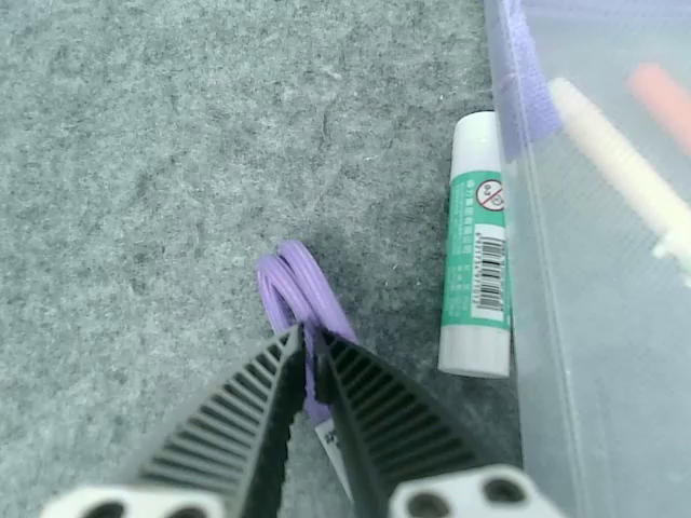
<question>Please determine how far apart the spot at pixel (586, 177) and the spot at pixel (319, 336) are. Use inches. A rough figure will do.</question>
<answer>roughly 4 inches</answer>
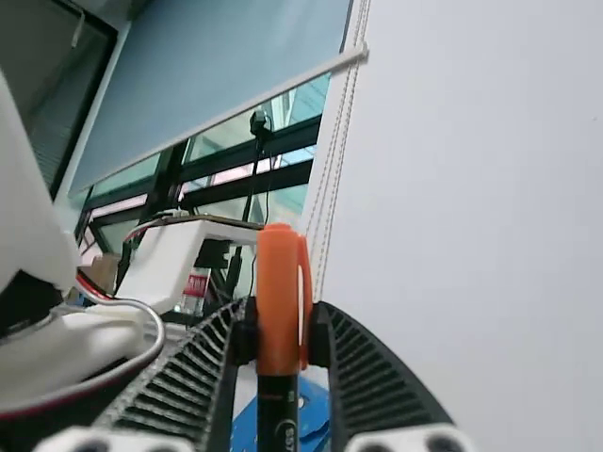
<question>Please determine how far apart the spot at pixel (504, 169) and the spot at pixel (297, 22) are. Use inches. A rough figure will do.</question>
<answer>roughly 25 inches</answer>
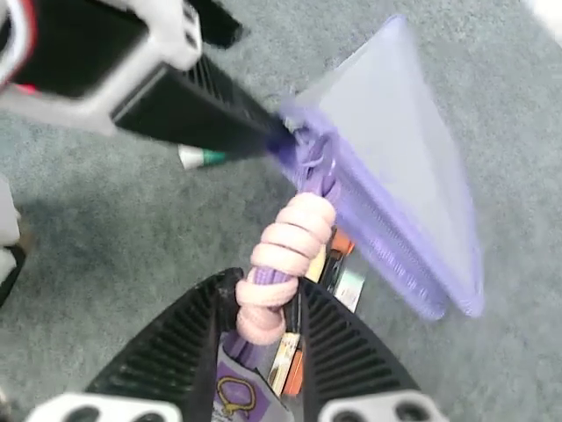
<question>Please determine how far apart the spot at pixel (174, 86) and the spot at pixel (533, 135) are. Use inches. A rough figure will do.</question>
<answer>roughly 15 inches</answer>
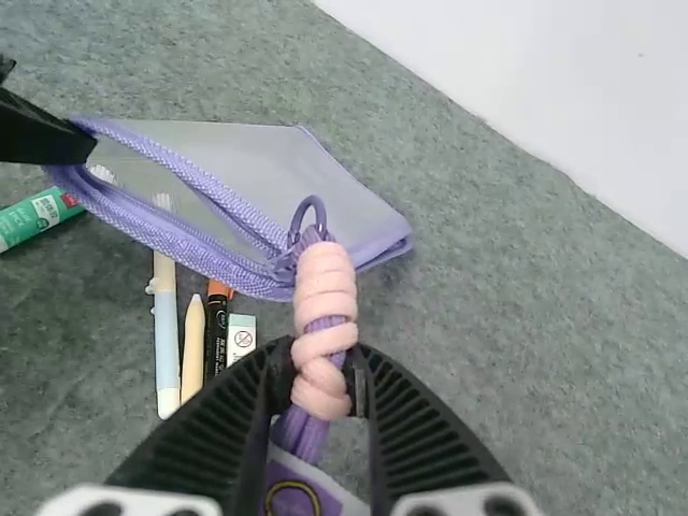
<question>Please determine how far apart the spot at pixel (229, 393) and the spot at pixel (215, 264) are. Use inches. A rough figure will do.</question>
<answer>roughly 4 inches</answer>
